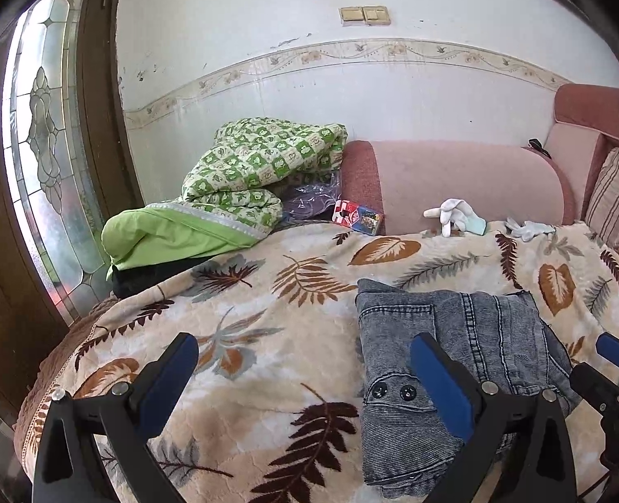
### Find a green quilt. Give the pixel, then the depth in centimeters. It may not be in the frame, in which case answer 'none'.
(255,174), 55.0cm

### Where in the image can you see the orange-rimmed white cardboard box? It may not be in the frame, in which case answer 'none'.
none

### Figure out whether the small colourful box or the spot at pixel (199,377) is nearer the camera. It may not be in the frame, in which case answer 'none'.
the spot at pixel (199,377)

